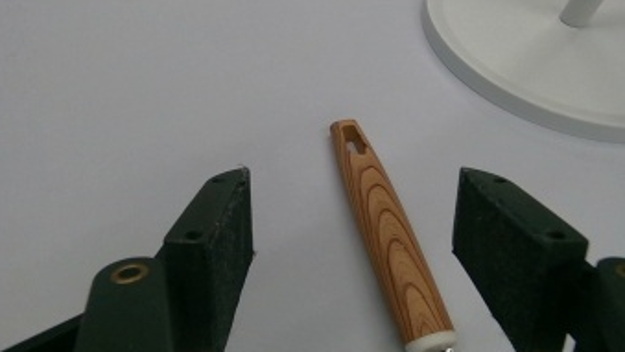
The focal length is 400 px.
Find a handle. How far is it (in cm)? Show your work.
Location: (399, 266)
Opposite edges: (365, 246), (410, 227)
Apparent size = √((410 − 365)² + (246 − 227)²) = 49 px
Real size ≈ 2.0 cm
Distance from the camera = focal length × real size / apparent size = 400 × 2.0 / 49 = 16.3 cm
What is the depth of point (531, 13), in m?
0.291
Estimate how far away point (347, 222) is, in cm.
19.1
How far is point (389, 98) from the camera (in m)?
0.242
